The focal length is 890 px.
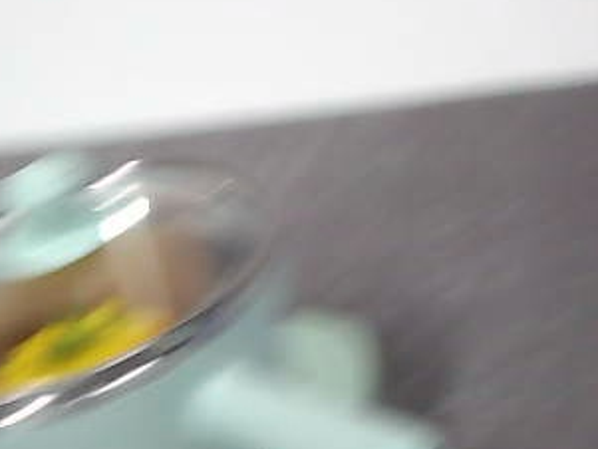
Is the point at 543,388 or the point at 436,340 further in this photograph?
the point at 436,340

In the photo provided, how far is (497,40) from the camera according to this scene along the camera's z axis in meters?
0.74

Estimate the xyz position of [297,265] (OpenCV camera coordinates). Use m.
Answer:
(-0.001, 0.027, 0.595)

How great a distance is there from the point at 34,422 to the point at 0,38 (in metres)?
0.66

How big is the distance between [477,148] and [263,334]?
0.39 m

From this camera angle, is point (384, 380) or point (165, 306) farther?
point (384, 380)

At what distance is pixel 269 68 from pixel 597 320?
0.42 meters

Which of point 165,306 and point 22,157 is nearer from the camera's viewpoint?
point 165,306

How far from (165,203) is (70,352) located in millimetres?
77

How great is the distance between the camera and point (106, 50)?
0.84 metres

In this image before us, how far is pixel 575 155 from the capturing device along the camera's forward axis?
0.64 meters

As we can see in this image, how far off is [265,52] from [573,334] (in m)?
0.42

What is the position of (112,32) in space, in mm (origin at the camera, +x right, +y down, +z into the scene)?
(-173, -177, 830)

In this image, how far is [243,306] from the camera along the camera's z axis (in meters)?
0.32

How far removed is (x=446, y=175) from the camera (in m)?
0.66

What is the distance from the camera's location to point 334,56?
78.8 cm

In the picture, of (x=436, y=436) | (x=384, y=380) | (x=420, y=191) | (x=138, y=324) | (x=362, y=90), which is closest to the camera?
(x=138, y=324)

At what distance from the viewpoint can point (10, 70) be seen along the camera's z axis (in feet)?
2.88

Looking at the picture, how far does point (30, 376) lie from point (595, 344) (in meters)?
0.28

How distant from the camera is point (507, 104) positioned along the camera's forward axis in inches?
28.98

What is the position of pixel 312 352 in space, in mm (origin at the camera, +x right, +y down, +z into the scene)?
(7, 60, 420)

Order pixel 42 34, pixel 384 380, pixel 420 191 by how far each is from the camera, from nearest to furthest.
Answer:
pixel 384 380
pixel 420 191
pixel 42 34

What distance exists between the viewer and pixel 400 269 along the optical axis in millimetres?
567
